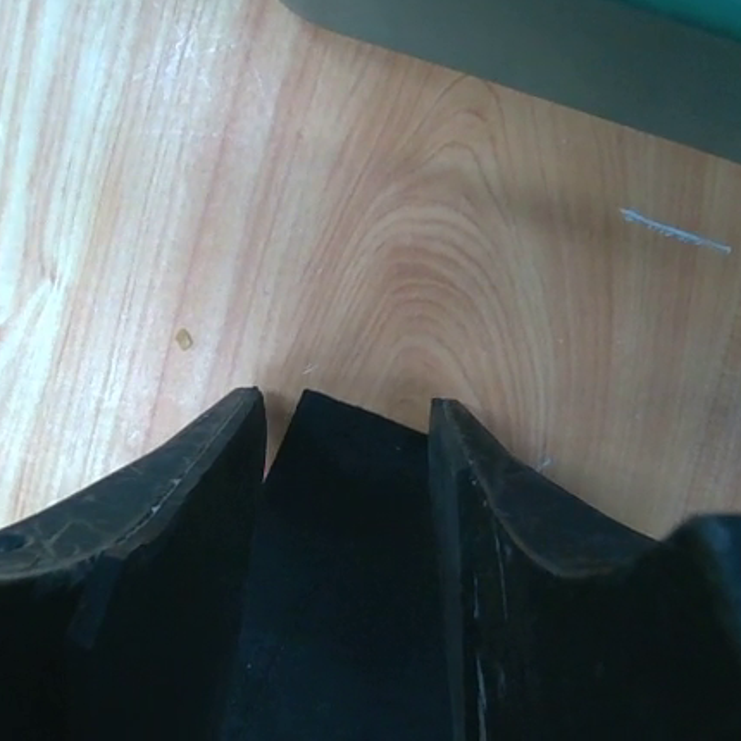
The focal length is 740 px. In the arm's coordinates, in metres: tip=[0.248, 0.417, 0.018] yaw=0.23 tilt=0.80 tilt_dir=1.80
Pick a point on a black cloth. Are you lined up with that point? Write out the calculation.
Black cloth: pixel (342, 535)
Spot straight below the gripper: (344, 409)
Error right in the image ≈ -0.001 m
Error up in the image ≈ -0.026 m
Image right, in the arm's axes = (cos(yaw), sin(yaw)) = (cos(0.23), sin(0.23)) = (0.974, 0.228)
Image up, in the arm's axes = (-sin(yaw), cos(yaw)) = (-0.228, 0.974)
Move = error right * image right + error up * image up = -0.001 * (0.974, 0.228) + (-0.026) * (-0.228, 0.974) = (0.005, -0.026) m
Goal = tip + move = (0.248, 0.417) + (0.005, -0.026) = (0.253, 0.391) m
Distance to move = sqrt(0.005^2 + (-0.026)^2) = 0.026 m
Lined up (within 0.02 m)? 0.026 >= 0.02, so no
